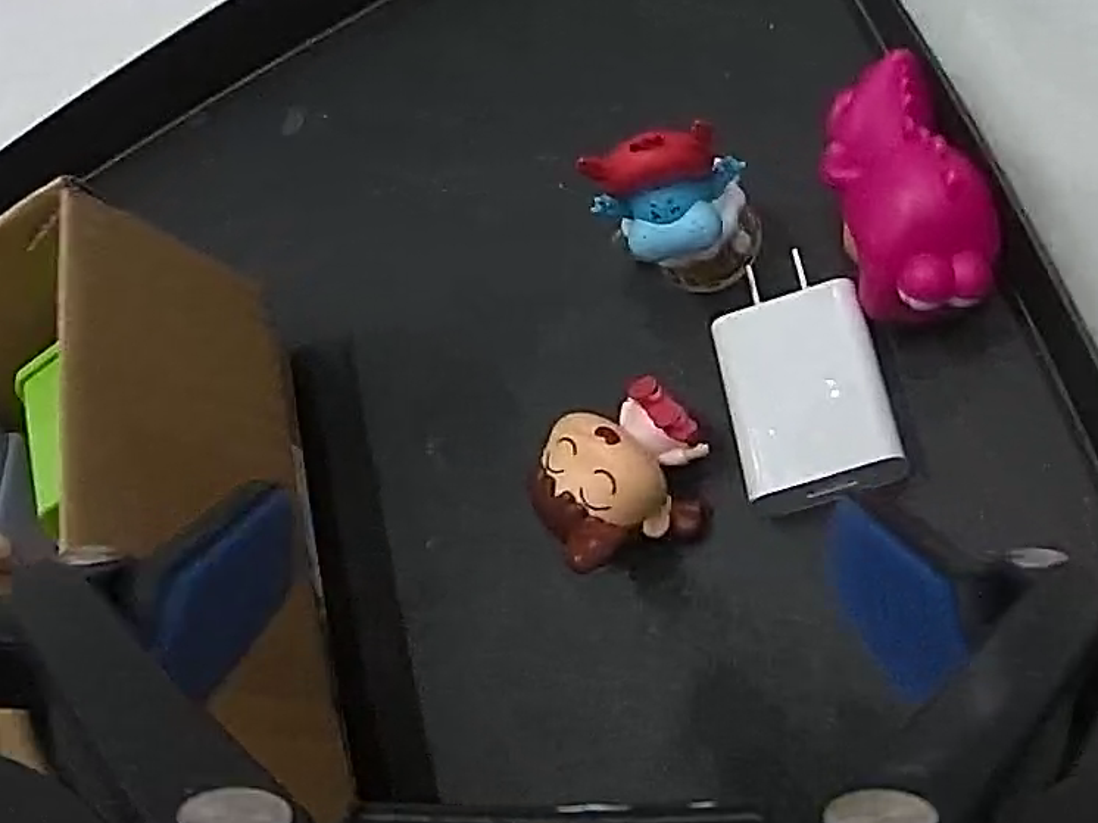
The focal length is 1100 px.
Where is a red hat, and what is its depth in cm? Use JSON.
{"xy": [648, 161], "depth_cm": 24.2}
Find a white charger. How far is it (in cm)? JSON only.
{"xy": [811, 420], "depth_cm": 23.5}
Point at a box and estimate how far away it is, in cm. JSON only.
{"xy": [174, 359], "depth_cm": 24.5}
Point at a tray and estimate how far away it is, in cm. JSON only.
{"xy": [370, 127], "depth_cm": 35.0}
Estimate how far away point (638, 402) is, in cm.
25.3
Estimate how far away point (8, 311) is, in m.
0.28
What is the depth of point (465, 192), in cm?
32.3
